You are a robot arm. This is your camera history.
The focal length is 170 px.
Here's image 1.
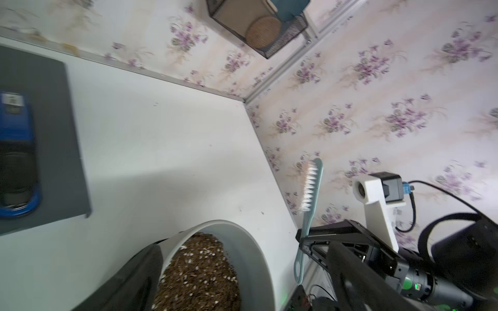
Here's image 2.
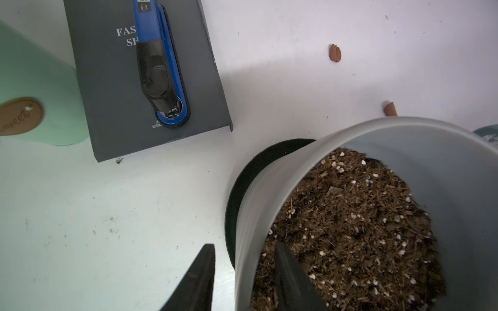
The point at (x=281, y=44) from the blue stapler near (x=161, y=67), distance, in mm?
~205mm
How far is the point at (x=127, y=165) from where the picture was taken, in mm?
~249mm
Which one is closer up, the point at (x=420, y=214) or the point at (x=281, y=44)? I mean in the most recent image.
the point at (x=420, y=214)
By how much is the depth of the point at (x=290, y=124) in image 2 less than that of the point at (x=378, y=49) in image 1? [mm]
343mm
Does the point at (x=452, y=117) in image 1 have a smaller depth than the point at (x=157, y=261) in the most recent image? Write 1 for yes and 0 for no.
0
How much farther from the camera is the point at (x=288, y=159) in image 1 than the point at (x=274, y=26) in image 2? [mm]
547mm
